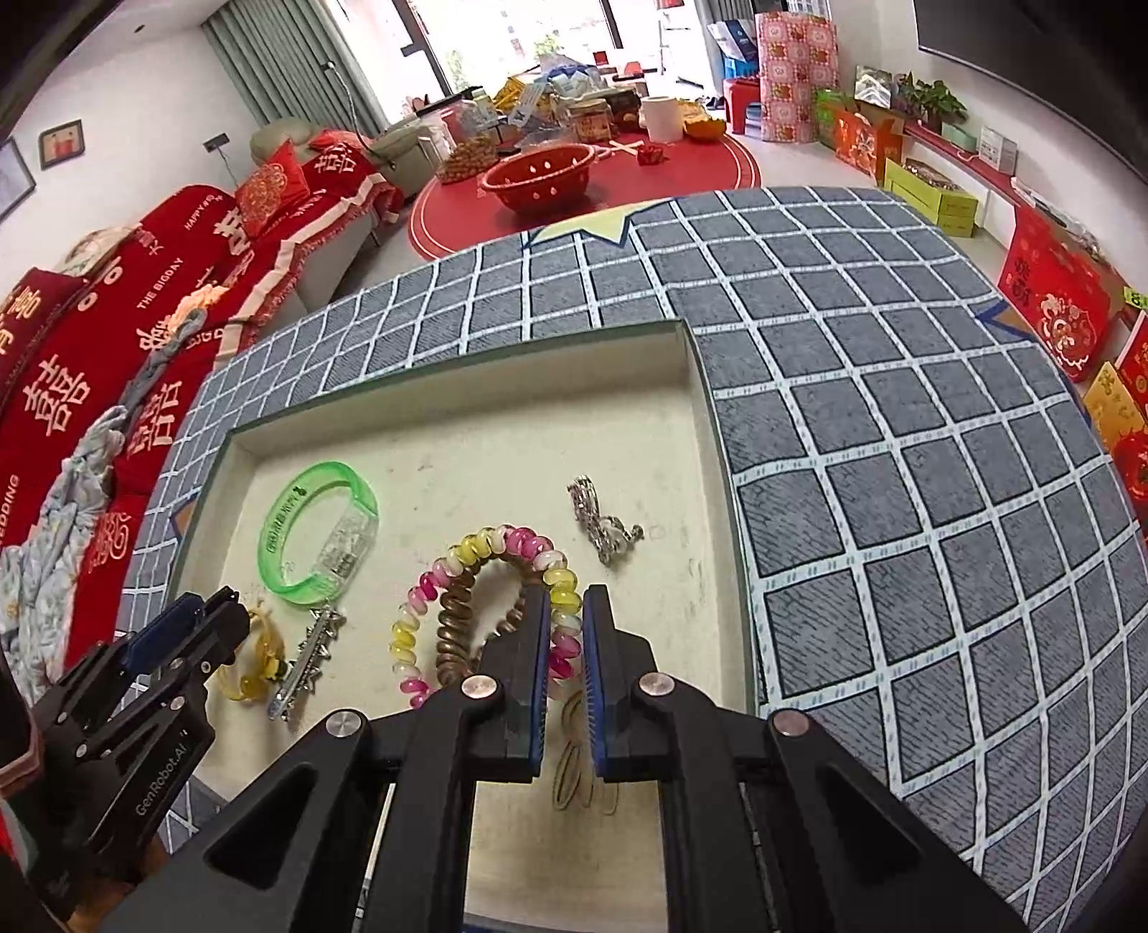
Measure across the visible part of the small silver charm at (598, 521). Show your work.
Actual size ≈ 3.2 cm
Edge pixels: (567, 487), (627, 551)
Apparent size = √((627 − 567)² + (551 − 487)²) = 88 px
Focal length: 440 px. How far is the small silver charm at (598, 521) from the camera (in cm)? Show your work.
Distance = focal length × actual size / apparent size = 440 × 3.2 / 88 = 16.0 cm
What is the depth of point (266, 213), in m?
1.34
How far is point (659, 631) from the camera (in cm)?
13.9
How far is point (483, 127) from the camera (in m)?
0.85
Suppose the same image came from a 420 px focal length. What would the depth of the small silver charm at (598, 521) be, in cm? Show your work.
Distance = focal length × actual size / apparent size = 420 × 3.2 / 88 = 15.3 cm
